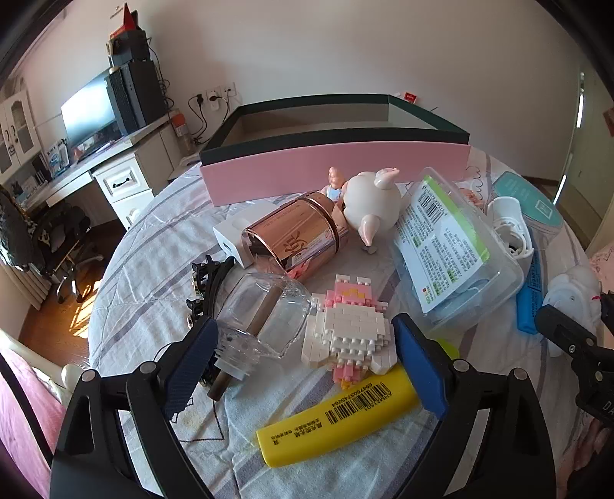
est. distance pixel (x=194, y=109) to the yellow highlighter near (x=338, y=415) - 149.5 cm
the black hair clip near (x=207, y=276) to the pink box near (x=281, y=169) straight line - 11.8 cm
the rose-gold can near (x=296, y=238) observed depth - 13.4 cm
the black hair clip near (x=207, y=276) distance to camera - 15.0 cm
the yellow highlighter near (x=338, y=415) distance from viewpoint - 8.1 cm
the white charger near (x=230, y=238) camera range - 15.9 cm
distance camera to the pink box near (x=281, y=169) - 20.6 cm
